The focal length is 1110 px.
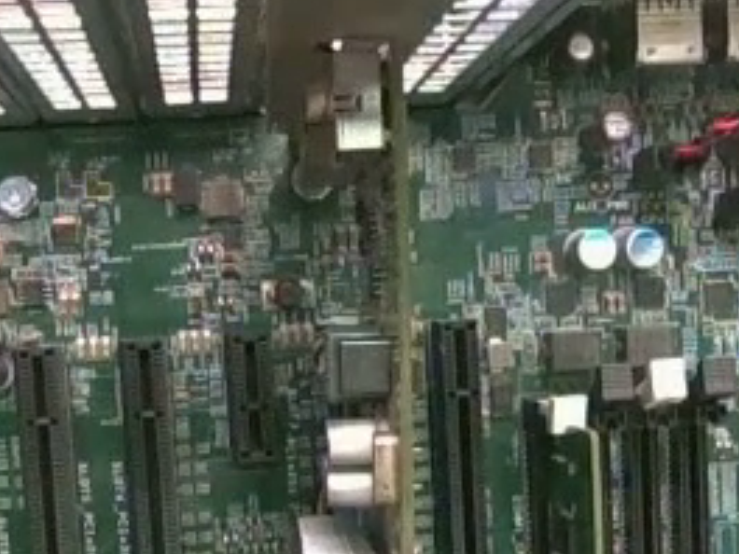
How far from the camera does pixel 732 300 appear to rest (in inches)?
9.30

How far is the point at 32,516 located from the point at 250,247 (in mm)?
69

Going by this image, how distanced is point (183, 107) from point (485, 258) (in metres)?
0.068

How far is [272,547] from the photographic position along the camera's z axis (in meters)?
0.220

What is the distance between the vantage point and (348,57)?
0.515 ft

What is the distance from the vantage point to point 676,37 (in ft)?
0.726

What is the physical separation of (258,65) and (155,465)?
82mm

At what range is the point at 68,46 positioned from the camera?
0.160 m

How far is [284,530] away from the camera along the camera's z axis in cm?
22.0

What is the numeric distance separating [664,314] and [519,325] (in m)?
0.031

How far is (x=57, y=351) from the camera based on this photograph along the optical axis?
0.213m

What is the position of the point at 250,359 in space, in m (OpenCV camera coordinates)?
(-0.024, 0.017, 0.218)

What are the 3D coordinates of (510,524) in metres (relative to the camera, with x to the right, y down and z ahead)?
(0.029, 0.051, 0.227)

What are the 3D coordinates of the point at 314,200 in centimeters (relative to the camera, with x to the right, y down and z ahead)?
(-1.1, -1.5, 22.5)

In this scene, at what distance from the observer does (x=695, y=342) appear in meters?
0.235

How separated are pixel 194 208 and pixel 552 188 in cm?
7.3

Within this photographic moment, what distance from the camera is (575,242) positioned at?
228 mm
